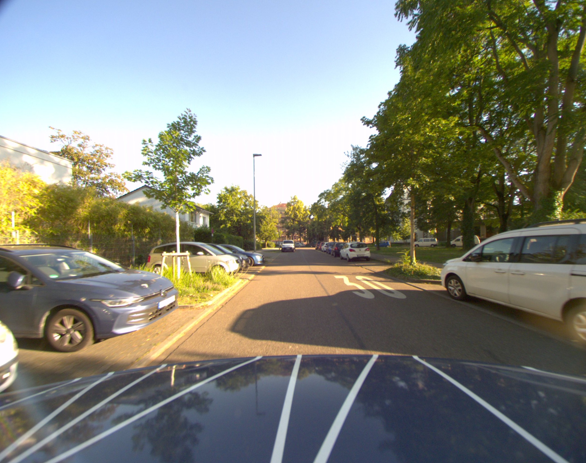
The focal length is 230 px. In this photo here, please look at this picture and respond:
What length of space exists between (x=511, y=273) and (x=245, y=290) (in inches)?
279

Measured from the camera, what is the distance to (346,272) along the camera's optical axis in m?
11.8

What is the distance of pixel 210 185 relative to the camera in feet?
23.9

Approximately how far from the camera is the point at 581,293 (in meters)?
3.00

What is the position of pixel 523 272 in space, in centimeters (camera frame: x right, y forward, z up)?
(411, 385, -73)

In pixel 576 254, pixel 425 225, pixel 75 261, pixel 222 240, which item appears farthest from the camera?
pixel 425 225

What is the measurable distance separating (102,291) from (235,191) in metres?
43.1

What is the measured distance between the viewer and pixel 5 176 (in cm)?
735

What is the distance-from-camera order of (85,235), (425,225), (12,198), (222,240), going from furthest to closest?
(425,225), (222,240), (85,235), (12,198)

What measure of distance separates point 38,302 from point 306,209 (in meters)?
77.2

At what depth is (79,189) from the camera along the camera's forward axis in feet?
30.7

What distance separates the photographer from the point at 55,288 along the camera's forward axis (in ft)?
11.7

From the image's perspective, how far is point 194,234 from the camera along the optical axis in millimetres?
19711

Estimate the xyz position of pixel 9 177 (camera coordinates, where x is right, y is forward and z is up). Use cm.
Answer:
(-884, 742, 167)

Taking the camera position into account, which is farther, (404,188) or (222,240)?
(222,240)

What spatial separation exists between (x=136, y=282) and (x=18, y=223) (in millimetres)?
6728

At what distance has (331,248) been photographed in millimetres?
27002

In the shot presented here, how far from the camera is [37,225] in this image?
8.09 metres

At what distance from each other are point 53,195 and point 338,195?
3617cm

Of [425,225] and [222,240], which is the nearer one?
[222,240]

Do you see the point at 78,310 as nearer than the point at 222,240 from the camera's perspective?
Yes

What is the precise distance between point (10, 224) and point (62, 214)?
58.5 inches

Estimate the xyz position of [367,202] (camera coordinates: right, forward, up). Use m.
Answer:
(8.59, 25.77, 3.26)
